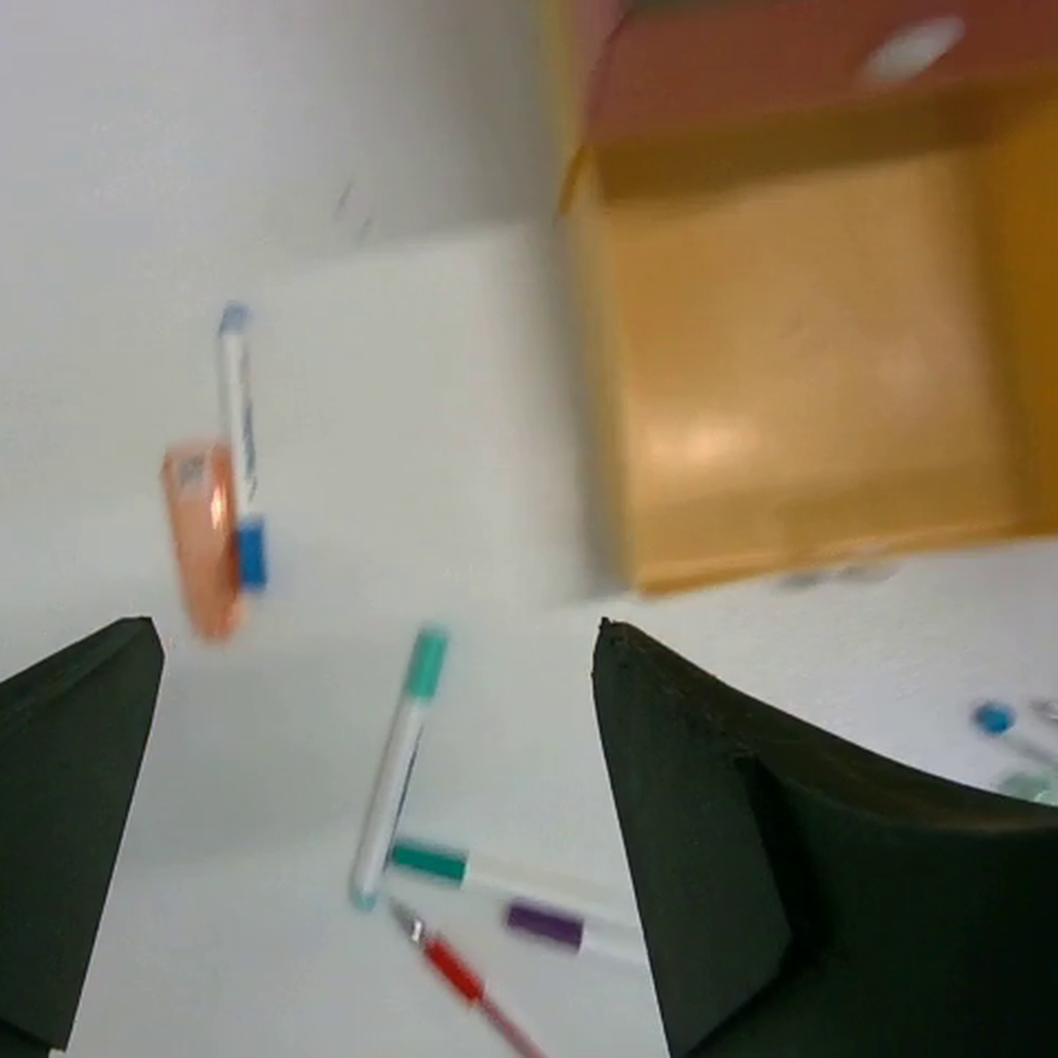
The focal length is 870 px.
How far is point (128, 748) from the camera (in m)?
0.14
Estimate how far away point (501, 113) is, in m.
0.38
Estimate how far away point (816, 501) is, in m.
0.36
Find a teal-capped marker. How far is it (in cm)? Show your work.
Location: (430, 649)
Endpoints: (358, 907), (436, 627)
Size in the image = √((436 − 358)² + (907 − 627)²) = 291 px
True size ≈ 12.7 cm
Depth = focal length × true size / size in the image = 870 × 12.7 / 291 = 38.0 cm
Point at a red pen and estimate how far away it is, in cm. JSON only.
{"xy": [446, 959], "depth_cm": 36.7}
